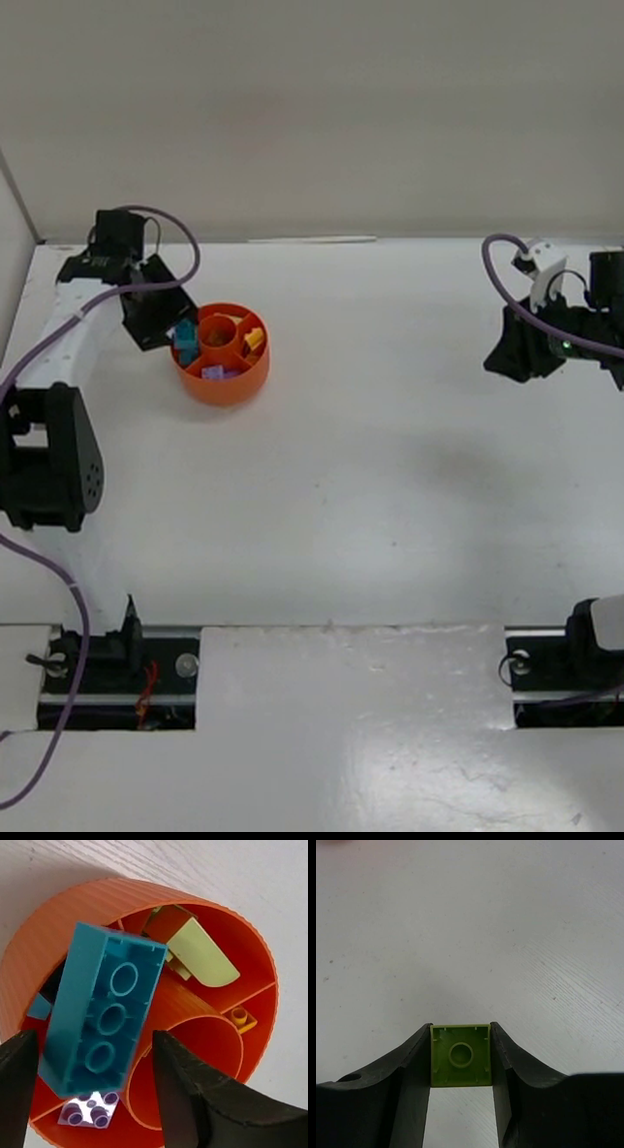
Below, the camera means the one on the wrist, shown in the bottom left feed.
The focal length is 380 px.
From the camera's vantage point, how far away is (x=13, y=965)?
0.194m

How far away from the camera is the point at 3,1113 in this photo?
10.0cm

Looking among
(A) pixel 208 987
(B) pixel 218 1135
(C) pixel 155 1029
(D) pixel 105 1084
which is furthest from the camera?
(A) pixel 208 987

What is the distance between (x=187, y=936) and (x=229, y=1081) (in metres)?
0.103

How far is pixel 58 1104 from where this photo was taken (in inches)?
7.30

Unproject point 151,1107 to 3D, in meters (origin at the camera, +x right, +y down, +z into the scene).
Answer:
(-0.001, 0.057, 0.190)

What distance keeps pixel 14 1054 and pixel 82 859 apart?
0.153 meters

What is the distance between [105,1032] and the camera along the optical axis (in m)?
0.130

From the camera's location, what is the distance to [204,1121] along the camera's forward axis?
0.074 m

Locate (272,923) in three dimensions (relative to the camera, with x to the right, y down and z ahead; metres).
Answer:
(0.097, -0.058, 0.328)

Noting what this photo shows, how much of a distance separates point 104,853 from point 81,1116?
0.520 feet

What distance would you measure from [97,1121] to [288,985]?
0.235 meters

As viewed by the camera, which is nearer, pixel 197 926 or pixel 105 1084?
pixel 105 1084

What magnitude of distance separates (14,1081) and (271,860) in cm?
26.2

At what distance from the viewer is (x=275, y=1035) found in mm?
394

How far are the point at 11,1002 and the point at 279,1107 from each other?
5.31 inches

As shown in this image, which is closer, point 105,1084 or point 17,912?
point 105,1084

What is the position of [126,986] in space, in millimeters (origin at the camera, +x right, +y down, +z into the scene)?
(-10, -2, 131)

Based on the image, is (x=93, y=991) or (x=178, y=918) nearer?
(x=93, y=991)

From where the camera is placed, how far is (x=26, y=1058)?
0.128 meters

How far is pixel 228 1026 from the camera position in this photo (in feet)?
0.589

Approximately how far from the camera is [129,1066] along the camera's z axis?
0.473ft

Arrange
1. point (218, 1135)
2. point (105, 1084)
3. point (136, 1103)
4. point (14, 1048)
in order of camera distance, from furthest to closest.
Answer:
point (136, 1103)
point (105, 1084)
point (14, 1048)
point (218, 1135)
